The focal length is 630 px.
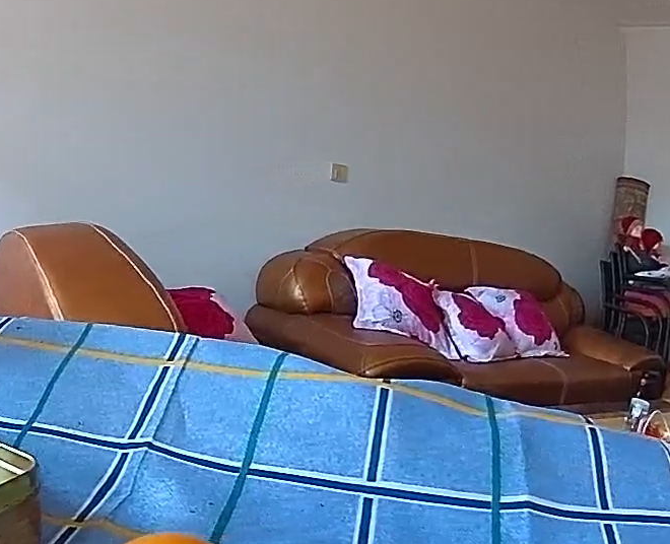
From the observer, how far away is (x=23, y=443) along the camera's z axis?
1.179ft

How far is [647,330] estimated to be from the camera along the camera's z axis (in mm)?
3556

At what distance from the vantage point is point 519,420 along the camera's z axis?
404 millimetres

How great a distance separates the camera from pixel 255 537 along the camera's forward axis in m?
0.306

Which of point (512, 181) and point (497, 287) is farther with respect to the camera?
point (512, 181)

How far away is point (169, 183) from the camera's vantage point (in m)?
2.621

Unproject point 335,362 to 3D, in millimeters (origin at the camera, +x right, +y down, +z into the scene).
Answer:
(2, 322, 2221)

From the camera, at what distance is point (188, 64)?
8.543 ft

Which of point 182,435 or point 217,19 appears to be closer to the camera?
point 182,435

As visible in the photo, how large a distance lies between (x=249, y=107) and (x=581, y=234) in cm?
250.7

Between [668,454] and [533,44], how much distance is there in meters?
3.868

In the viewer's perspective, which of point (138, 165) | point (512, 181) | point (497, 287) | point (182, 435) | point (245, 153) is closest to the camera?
point (182, 435)

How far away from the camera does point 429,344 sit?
8.178 ft

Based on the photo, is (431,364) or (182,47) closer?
(431,364)

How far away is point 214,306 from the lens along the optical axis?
7.053ft

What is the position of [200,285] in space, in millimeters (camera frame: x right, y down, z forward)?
(-596, 59, 2741)

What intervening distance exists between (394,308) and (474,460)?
6.996 feet

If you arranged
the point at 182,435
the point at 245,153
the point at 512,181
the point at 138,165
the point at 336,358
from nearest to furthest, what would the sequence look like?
the point at 182,435, the point at 336,358, the point at 138,165, the point at 245,153, the point at 512,181

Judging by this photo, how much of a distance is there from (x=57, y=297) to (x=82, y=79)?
1478 mm

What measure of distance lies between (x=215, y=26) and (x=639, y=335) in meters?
2.938

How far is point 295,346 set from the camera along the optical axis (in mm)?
2392

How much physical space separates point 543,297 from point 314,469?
3279 mm

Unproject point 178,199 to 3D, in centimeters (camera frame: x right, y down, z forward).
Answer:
(-66.2, -32.5, 264.9)
